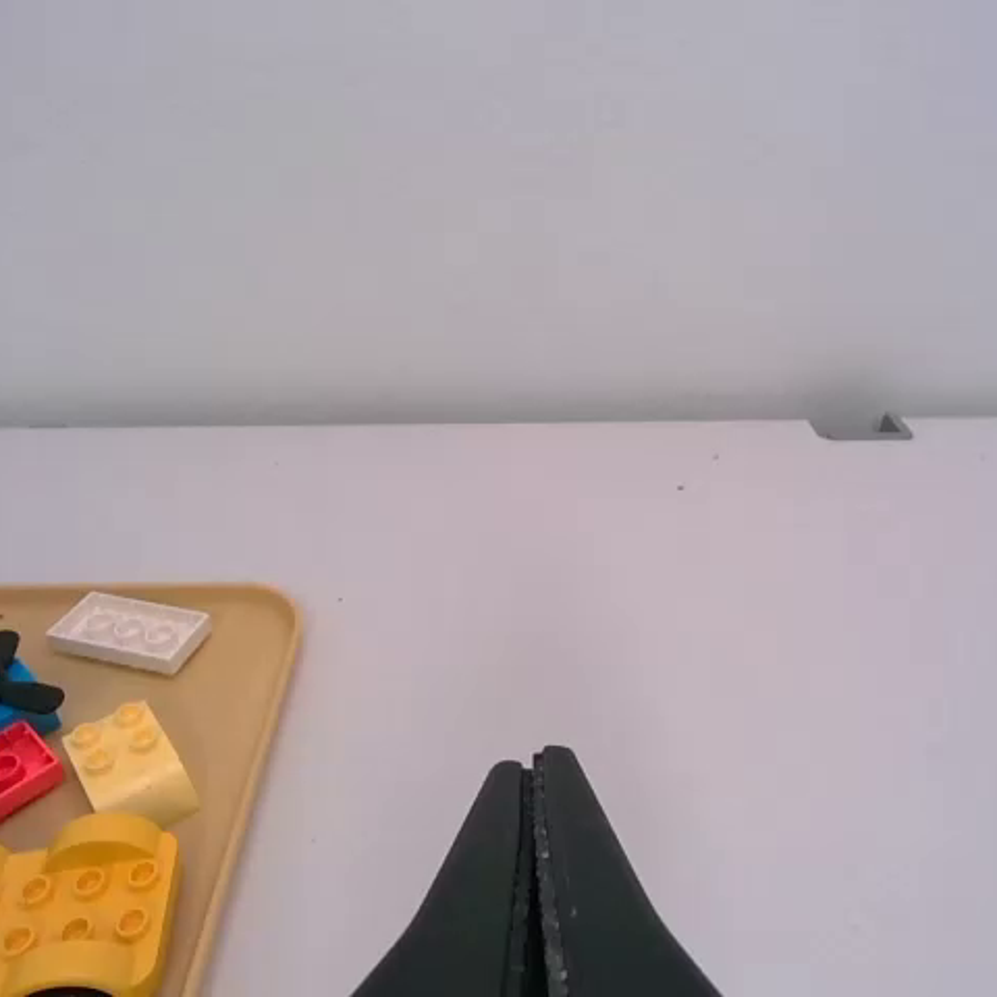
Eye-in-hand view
The tan tray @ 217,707 is at a depth of 345 mm.
The gripper's remaining advance to be level with the small yellow block @ 125,759 is 158 mm.
In the photo, the tan tray is found to the left of the gripper.
